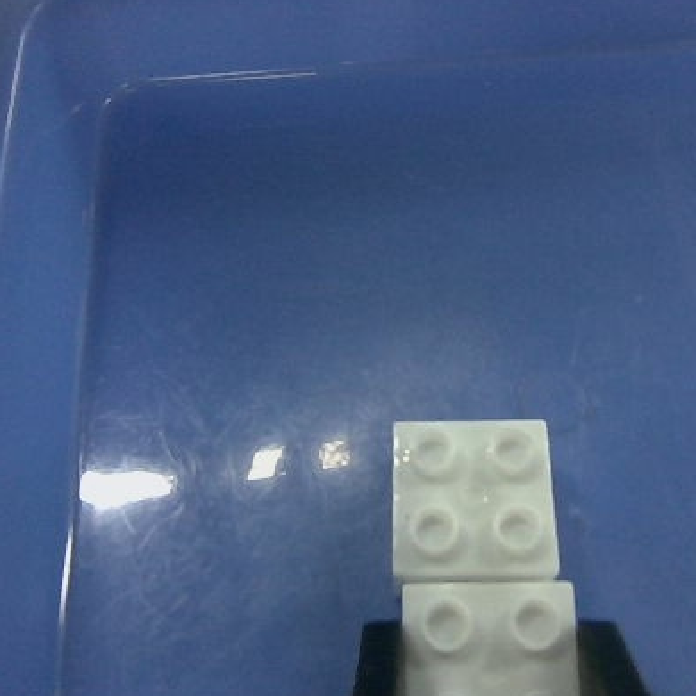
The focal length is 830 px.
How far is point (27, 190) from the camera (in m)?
0.196
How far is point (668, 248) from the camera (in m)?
0.218
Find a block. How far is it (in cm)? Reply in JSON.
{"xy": [473, 509], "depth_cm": 16.2}
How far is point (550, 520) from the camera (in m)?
0.161
